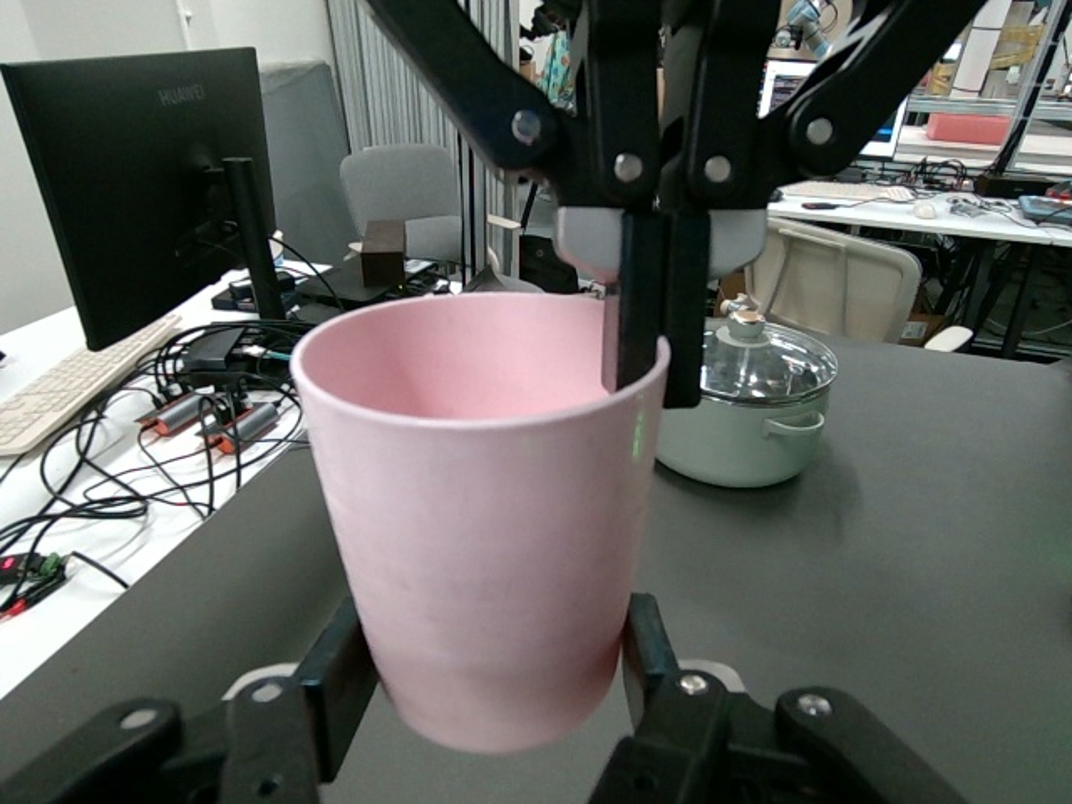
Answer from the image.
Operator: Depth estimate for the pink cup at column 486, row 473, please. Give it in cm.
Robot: roughly 8.8 cm
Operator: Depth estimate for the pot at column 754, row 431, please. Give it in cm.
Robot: roughly 75.0 cm
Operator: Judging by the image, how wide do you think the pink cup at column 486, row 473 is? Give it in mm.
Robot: roughly 54 mm
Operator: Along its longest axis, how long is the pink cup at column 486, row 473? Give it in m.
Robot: roughly 0.093 m
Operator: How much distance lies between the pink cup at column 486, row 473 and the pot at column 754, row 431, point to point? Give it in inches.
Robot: roughly 27.9 in
